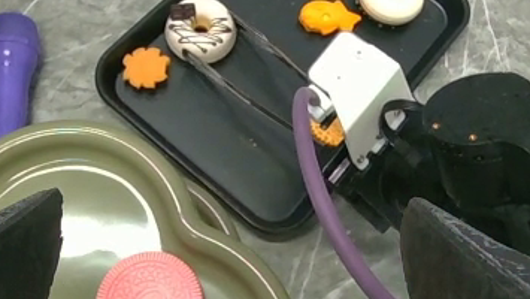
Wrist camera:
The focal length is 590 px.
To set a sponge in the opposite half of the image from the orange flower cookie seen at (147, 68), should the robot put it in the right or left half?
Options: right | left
right
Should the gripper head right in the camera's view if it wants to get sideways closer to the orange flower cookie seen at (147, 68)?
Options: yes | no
no
